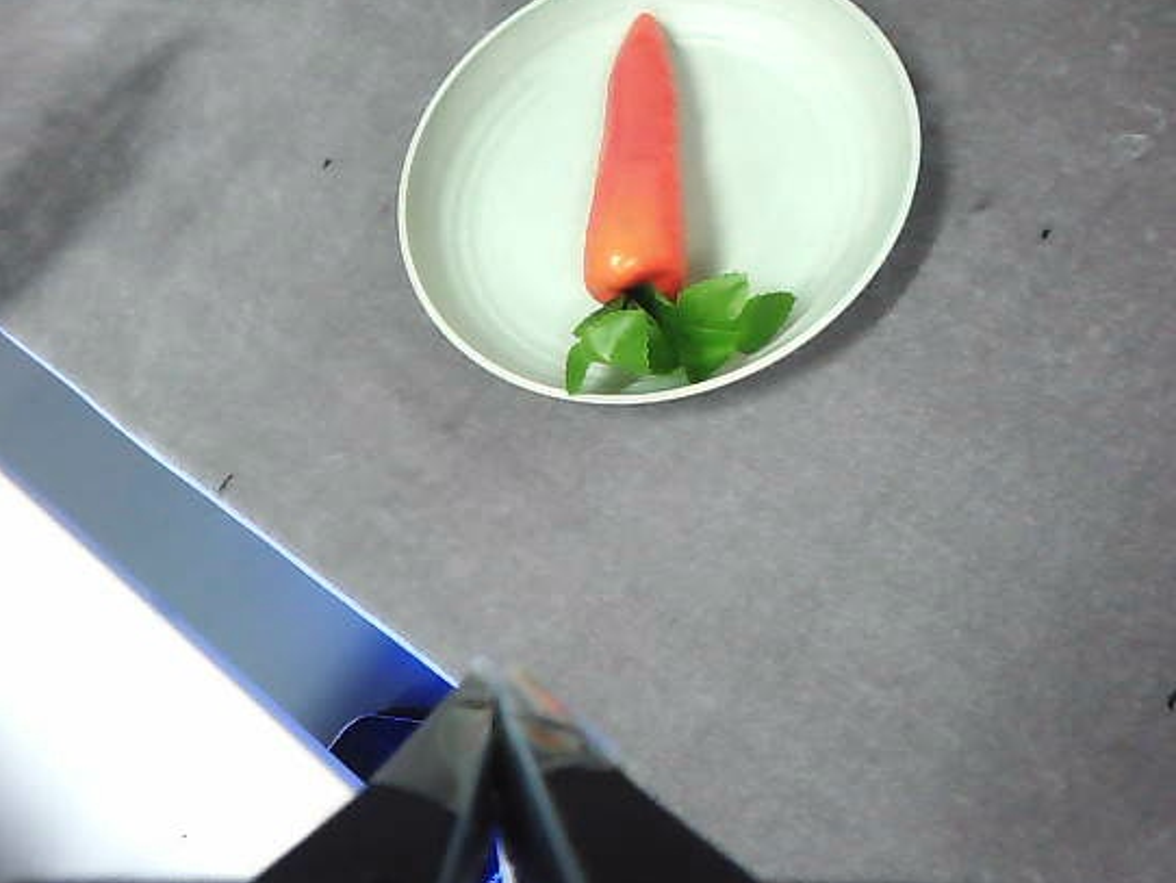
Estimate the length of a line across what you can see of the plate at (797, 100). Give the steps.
Physical size ≈ 19.7 cm
Edges: (400, 195), (912, 195)
Size in pixels = 912 - 400 = 512 px
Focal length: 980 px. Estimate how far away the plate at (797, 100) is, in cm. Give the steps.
Depth = focal length * physical size / size in pixels = 980 * 19.7 / 512 = 37.7 cm
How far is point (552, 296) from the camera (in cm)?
39.8
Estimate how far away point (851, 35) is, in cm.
37.3
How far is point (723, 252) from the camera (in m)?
0.384
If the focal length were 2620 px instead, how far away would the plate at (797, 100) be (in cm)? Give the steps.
Depth = focal length * physical size / size in pixels = 2620 * 19.7 / 512 = 100.8 cm
